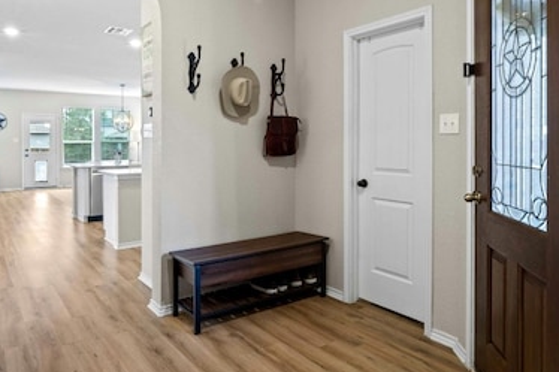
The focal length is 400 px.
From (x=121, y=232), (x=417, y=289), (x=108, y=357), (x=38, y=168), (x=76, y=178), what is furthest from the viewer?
(x=38, y=168)

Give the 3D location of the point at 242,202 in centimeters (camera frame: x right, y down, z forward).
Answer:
(-31, 12, 329)

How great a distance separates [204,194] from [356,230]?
121 centimetres

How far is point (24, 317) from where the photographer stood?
9.21ft

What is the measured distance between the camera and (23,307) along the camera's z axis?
2.98 meters

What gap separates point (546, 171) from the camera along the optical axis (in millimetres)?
1519

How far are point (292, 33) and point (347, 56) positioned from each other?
71cm

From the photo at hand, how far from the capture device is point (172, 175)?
9.47ft

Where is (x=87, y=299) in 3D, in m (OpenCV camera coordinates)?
(-1.51, 0.88, 3.13)

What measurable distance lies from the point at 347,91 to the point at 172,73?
132 cm

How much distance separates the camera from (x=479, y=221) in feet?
7.06

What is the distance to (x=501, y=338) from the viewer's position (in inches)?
77.2

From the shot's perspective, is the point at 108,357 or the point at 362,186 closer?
the point at 108,357

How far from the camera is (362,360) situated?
240cm

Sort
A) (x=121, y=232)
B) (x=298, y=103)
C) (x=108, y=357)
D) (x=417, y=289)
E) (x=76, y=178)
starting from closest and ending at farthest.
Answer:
(x=108, y=357) < (x=417, y=289) < (x=298, y=103) < (x=121, y=232) < (x=76, y=178)

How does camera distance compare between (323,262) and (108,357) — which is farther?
(323,262)

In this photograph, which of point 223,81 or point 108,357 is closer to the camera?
point 108,357

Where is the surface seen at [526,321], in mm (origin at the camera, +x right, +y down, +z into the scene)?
(965, 524, 1717)

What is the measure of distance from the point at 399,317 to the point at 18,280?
3.24 metres

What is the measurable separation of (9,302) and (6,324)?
448 mm

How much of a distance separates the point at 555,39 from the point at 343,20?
1.90 meters

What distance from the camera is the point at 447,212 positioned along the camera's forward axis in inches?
98.3

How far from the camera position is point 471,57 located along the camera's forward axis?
215cm
